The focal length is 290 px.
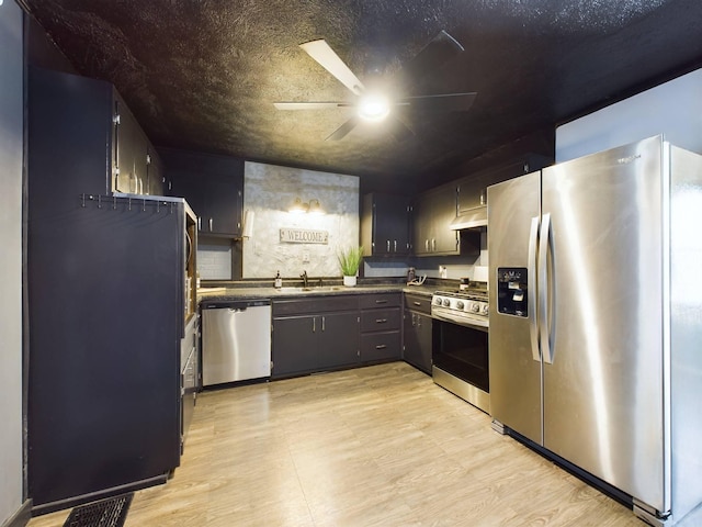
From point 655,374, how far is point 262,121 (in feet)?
10.1

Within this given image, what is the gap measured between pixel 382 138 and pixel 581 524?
3.07 meters

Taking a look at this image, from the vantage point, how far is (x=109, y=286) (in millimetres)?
1607

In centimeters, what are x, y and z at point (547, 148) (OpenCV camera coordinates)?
(192, -112, 286)

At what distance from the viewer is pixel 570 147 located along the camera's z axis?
2506 millimetres

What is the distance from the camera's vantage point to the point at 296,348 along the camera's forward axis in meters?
3.18

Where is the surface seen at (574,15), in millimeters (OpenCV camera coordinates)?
(1131, -1253, 1486)

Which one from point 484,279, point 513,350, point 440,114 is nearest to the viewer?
point 513,350

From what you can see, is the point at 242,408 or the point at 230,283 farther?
the point at 230,283

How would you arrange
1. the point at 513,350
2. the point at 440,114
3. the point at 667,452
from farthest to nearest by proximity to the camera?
the point at 440,114 → the point at 513,350 → the point at 667,452

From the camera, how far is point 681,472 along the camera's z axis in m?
1.41

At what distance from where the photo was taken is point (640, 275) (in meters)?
1.41

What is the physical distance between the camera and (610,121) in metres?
2.25

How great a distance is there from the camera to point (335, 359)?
3.35 meters

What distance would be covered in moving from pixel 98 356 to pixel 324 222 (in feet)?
9.50

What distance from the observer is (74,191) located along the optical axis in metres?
1.55

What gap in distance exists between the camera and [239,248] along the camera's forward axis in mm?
3621

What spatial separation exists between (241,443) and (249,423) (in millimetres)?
254

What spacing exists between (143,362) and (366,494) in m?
1.45

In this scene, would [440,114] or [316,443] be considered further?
[440,114]

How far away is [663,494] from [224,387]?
125 inches

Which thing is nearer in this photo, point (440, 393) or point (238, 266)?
point (440, 393)

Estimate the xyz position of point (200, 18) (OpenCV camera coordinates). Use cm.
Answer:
(-78, -126, 151)
